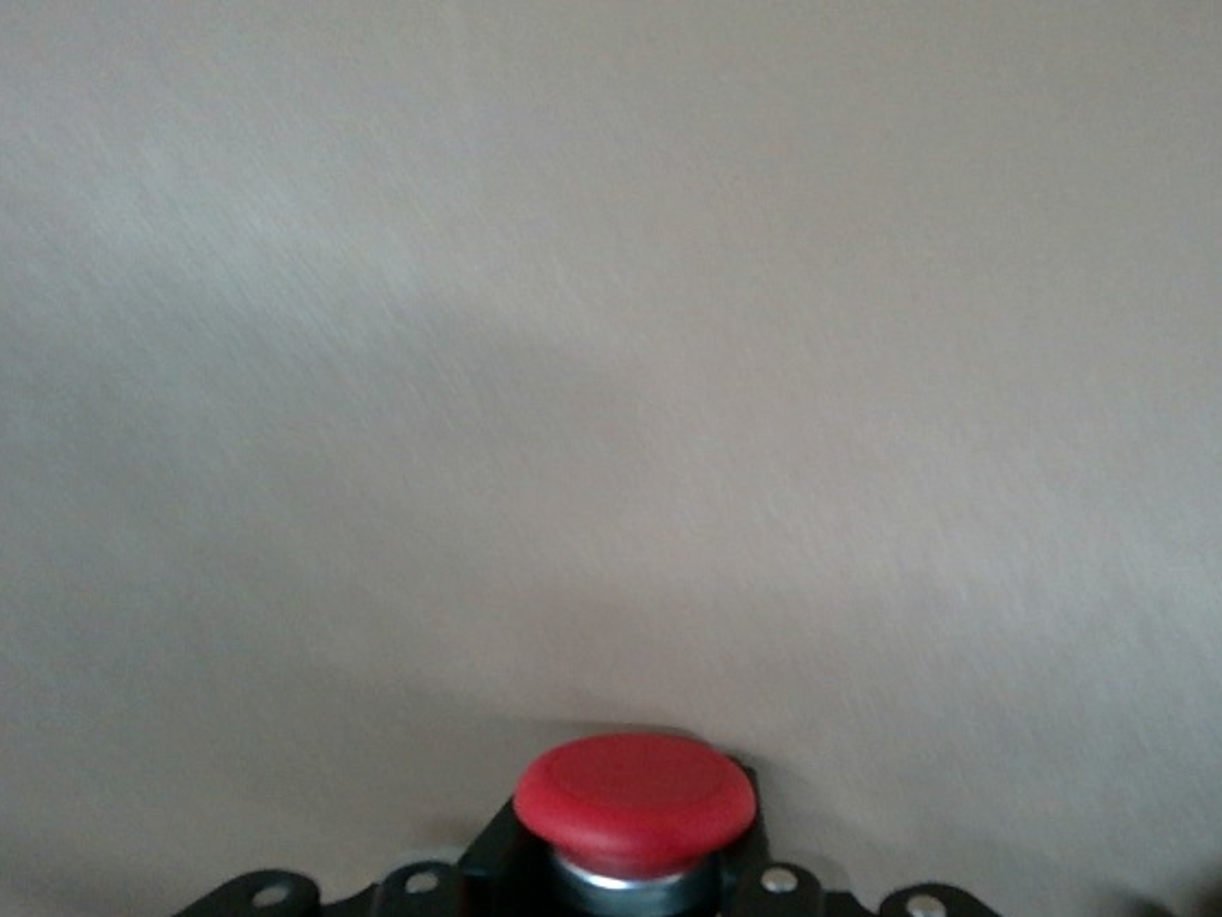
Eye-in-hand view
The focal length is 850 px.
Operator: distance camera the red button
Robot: The camera is 0.126 metres from the red button.
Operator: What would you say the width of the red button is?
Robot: Approximately 0.038 metres.
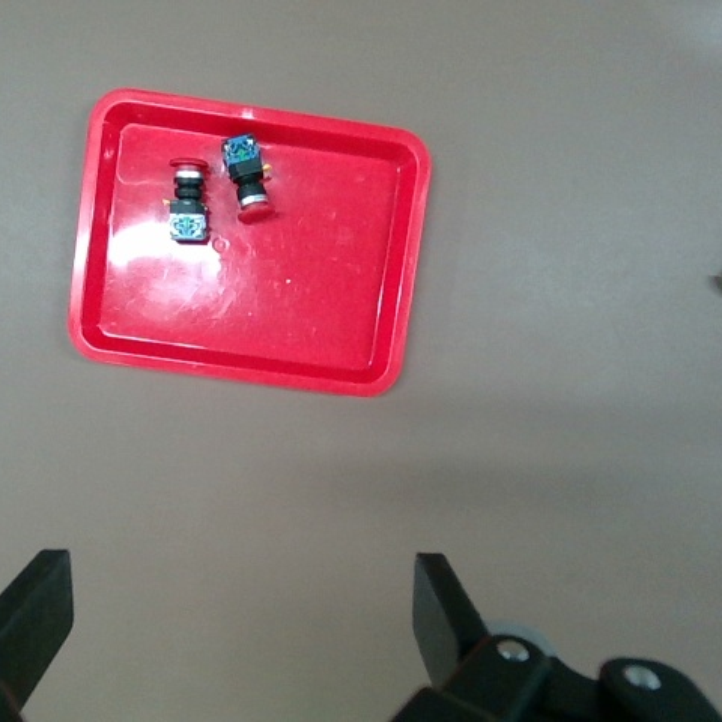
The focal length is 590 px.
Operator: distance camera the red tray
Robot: The camera is 0.602 metres from the red tray.
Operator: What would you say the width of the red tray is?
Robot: Approximately 0.332 metres.
